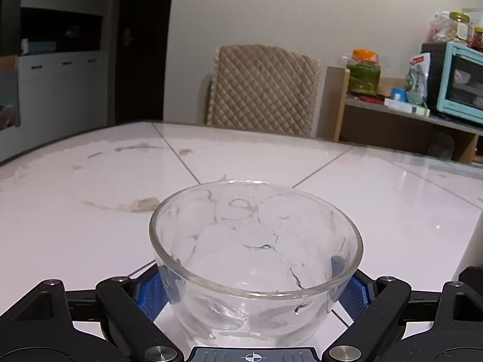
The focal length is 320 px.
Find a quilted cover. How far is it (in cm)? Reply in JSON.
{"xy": [264, 88], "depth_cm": 120.3}
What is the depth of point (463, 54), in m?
0.952
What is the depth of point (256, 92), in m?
1.205
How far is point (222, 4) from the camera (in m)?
1.227
